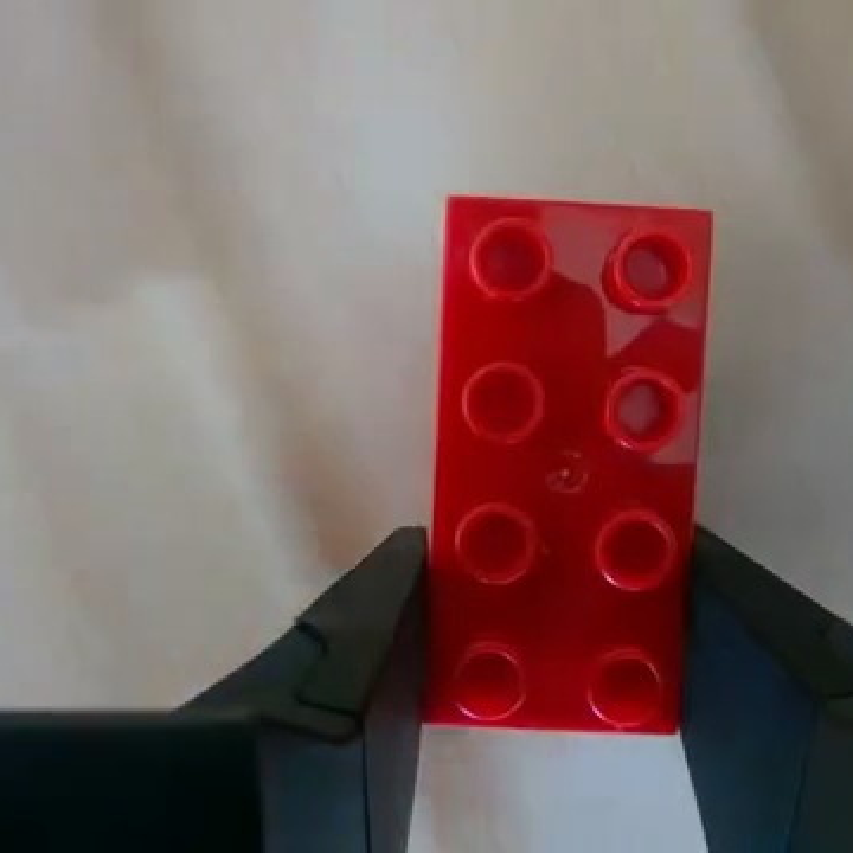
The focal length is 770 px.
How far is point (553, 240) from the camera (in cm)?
8.8
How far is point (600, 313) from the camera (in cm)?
8.8
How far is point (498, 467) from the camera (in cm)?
9.0
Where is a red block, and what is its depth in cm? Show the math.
Location: (572, 276)
Endpoints: (550, 729), (580, 204)
Apparent size = √((580 − 550)² + (729 − 204)²) = 526 px
True size ≈ 6.2 cm
Distance from the camera = focal length × true size / apparent size = 770 × 6.2 / 526 = 9.1 cm
